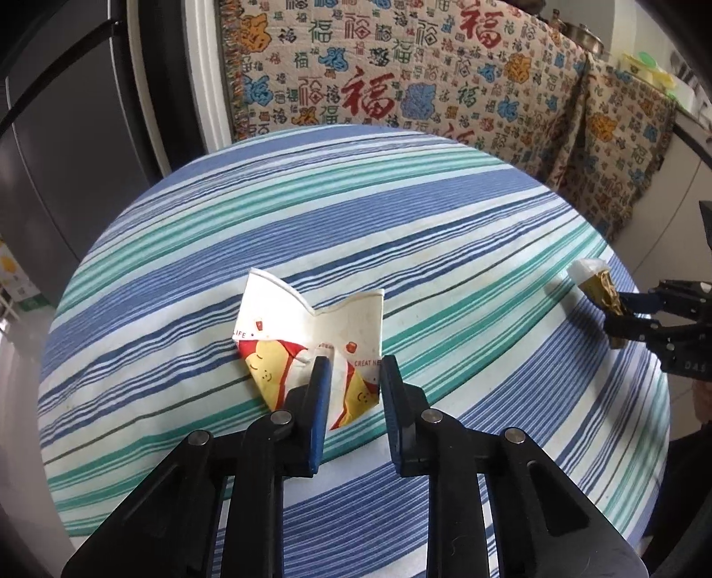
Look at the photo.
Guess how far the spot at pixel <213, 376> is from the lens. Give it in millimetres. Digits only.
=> 131
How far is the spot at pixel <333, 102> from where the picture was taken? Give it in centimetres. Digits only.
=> 45.5
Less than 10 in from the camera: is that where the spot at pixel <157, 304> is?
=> yes
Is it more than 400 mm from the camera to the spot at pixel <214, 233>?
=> no
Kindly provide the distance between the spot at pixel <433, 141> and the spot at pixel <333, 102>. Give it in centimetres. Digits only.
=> 24.6
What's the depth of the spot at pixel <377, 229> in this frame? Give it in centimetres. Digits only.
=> 21.0
